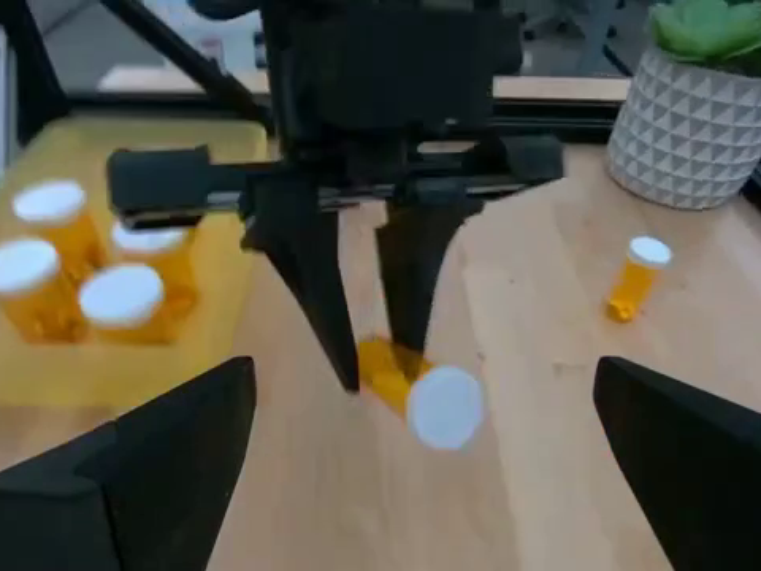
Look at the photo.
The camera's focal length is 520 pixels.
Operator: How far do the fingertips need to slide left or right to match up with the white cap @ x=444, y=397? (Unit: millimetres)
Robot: Probably 12 millimetres to the right.
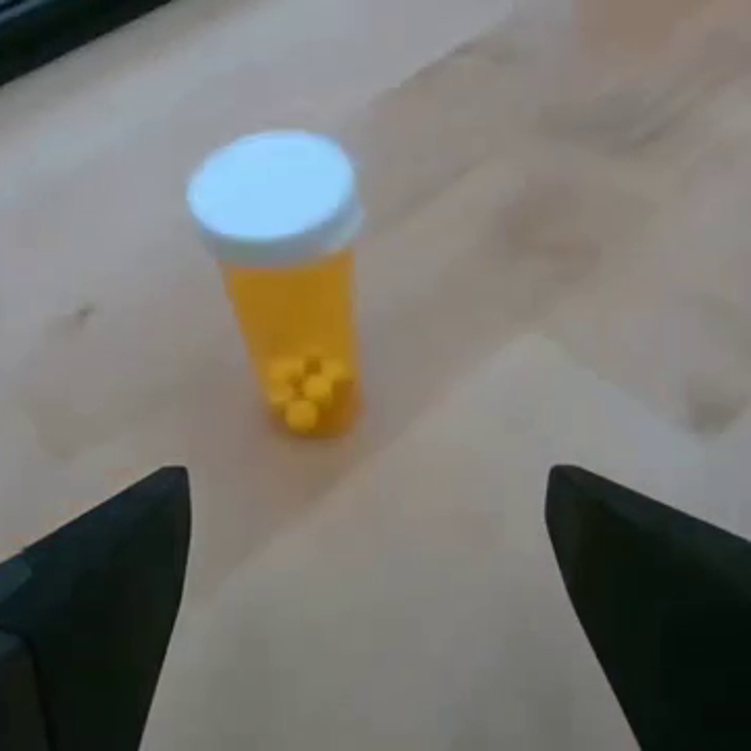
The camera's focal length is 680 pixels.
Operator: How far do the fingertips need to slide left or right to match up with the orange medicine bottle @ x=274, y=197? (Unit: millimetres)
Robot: Probably 16 millimetres to the left.
